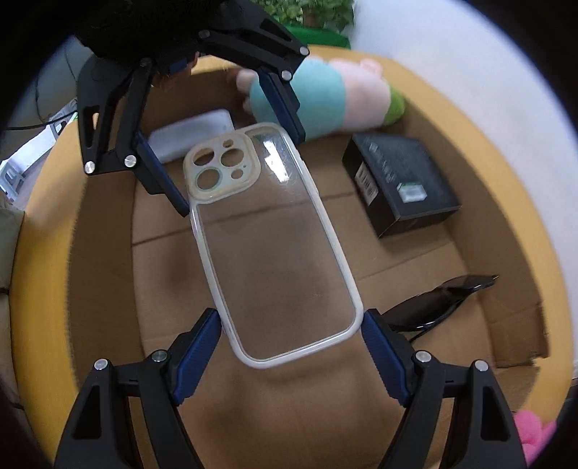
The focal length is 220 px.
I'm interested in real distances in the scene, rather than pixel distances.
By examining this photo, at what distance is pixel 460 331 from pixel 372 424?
0.437ft

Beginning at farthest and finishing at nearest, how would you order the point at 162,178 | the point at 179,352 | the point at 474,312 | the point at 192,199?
the point at 474,312
the point at 192,199
the point at 162,178
the point at 179,352

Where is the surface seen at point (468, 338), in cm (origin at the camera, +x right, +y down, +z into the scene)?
(19.5, 9.8, 17.0)

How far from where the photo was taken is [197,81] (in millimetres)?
198

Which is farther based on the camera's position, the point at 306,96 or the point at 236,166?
the point at 306,96

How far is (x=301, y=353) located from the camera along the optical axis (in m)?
0.109

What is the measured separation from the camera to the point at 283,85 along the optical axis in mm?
120

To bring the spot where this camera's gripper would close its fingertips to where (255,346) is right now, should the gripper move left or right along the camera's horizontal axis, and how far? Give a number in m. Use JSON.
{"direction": "left", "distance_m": 0.020}

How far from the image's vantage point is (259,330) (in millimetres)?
116

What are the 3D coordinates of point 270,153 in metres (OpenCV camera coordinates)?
(-0.013, -0.063, 0.136)

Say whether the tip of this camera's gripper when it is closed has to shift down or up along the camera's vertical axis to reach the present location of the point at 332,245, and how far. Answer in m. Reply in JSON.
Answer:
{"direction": "up", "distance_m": 0.039}

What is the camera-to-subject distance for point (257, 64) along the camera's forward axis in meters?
0.106

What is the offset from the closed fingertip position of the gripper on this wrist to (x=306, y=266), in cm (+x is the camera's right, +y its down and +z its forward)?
(0.9, -2.7, -0.3)

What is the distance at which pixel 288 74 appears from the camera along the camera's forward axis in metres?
0.115

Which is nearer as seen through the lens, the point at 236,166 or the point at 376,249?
the point at 236,166

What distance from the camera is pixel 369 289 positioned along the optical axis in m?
0.186

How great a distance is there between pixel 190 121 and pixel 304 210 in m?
0.216

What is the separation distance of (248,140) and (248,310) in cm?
10.8

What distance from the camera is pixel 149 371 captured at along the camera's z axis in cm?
6.0

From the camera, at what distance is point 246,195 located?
0.429 feet

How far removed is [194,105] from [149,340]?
0.916 feet

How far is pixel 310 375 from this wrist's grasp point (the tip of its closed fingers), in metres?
0.068

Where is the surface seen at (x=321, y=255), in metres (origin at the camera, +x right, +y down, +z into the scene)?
(0.018, 0.004, 0.126)

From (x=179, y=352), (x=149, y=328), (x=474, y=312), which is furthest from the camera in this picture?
(x=474, y=312)

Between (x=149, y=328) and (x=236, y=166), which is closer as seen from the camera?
(x=236, y=166)

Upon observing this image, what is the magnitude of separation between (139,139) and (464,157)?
31.0 centimetres

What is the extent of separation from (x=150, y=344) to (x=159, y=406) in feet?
0.455
